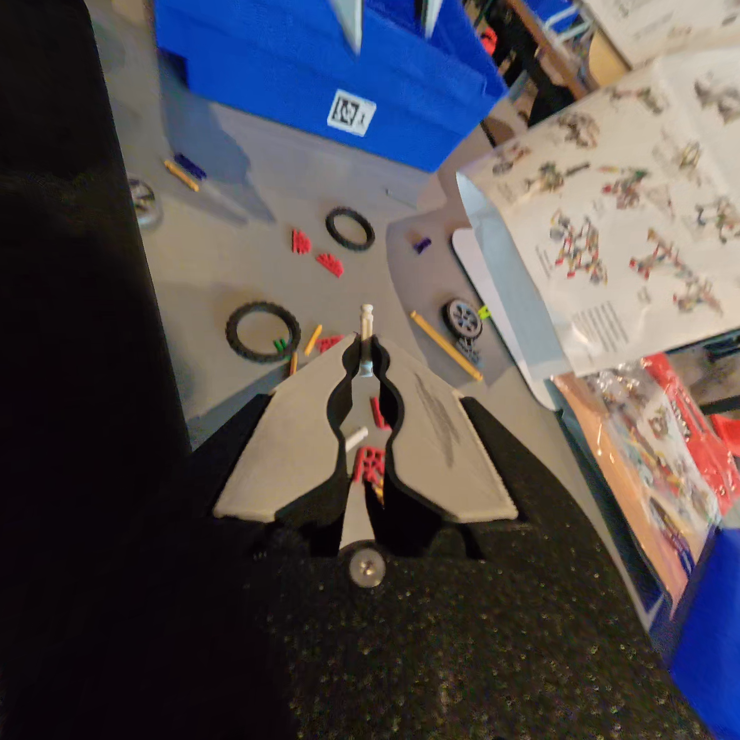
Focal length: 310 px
Are the camera and pixel (173, 76) separated by more than 7 in?
Yes
Are the camera and pixel (372, 132) separated by more than 5 in?
Yes
Are the camera and pixel (537, 308) separated by more than 20 in?
No
Are the camera and pixel (338, 132) separated by more than 6 in?
Yes
Are the camera and pixel (540, 406) separated by more than 20 in?
No
Are the camera and pixel (531, 6) separated by more than 48 in?
Yes
Tell me the distance between the camera and pixel (90, 239). Roughly is fine.
I'd estimate 6 in.
